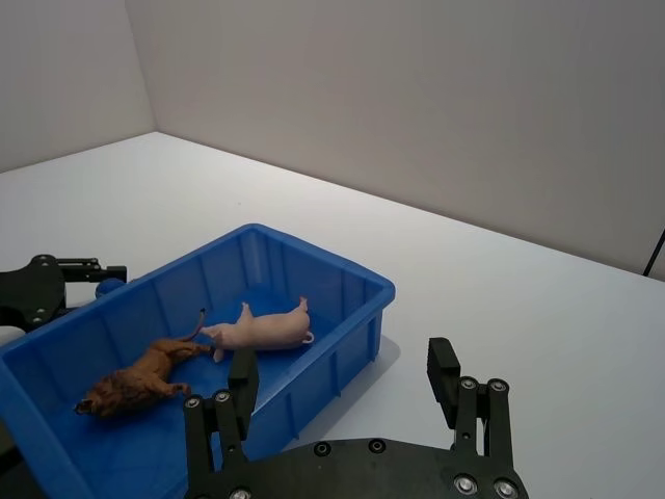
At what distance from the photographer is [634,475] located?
26.7 cm

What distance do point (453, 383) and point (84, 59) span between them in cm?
91.1

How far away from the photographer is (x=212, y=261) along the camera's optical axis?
387 mm

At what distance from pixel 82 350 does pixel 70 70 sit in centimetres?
68.8

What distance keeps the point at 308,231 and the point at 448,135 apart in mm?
218

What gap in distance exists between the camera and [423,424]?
0.996ft

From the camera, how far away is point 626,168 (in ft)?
1.359

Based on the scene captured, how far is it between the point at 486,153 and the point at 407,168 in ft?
0.375

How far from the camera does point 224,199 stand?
0.633m

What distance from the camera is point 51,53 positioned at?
0.739 metres

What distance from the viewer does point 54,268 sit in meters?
0.364

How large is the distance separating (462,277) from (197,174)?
1.606ft

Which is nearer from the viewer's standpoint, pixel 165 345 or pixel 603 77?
pixel 165 345

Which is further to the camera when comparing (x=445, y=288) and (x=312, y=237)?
(x=312, y=237)

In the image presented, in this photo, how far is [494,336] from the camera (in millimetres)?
376

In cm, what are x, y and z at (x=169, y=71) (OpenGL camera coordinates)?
(-32.3, 36.0, -81.6)

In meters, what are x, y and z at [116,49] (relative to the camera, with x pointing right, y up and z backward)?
(-0.427, 0.401, -0.810)

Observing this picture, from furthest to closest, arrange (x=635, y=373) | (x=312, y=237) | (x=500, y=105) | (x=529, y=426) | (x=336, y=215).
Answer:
(x=336, y=215)
(x=312, y=237)
(x=500, y=105)
(x=635, y=373)
(x=529, y=426)

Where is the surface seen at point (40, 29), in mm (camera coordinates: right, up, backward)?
(-511, 388, -713)

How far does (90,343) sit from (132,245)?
0.237 m

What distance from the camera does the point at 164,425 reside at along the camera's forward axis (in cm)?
30.4

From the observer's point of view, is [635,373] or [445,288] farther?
[445,288]

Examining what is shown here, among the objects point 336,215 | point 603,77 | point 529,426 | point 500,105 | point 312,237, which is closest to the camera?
point 529,426
